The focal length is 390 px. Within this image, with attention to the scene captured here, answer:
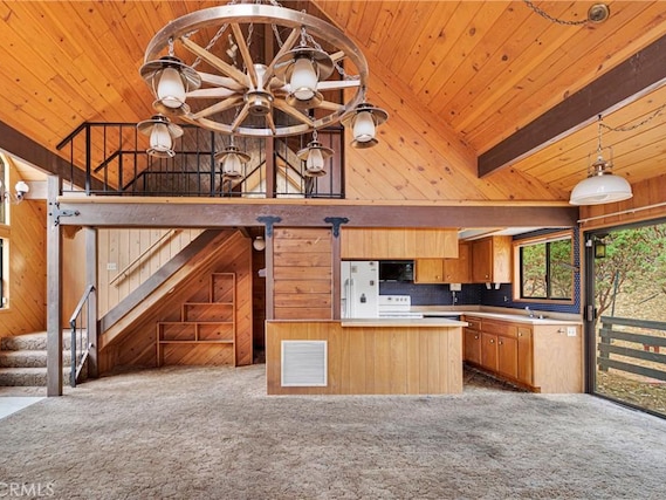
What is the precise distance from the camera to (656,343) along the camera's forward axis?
4.09m

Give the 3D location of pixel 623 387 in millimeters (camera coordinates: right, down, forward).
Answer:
(3418, 1614, 4657)

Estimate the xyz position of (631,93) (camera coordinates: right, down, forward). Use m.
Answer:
(2.05, -1.08, 2.72)

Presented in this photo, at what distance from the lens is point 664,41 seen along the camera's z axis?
2482mm

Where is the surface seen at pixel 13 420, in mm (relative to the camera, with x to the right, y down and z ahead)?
(-3143, 1679, 3759)

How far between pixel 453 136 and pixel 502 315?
2691mm

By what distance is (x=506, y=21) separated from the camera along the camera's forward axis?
3.32m

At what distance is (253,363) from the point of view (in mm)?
6346

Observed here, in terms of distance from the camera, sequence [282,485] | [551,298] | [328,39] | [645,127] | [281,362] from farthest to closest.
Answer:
1. [551,298]
2. [281,362]
3. [645,127]
4. [282,485]
5. [328,39]

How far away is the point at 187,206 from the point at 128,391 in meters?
2.40

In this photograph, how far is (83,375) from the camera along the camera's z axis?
5.30 meters

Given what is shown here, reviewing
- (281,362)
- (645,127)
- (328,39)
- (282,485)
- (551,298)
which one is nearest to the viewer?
(328,39)

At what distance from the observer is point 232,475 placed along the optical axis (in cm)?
271

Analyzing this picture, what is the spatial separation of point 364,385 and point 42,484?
123 inches

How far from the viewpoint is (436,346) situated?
15.6 feet

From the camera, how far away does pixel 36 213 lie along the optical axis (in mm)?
6335

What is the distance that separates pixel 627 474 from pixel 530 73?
10.8 ft

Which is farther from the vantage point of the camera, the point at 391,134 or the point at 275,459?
the point at 391,134

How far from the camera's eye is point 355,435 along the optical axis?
3.42m

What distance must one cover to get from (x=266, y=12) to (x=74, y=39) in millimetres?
3123

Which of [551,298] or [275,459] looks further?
[551,298]

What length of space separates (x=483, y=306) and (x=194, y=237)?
488 cm

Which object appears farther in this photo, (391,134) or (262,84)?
(391,134)
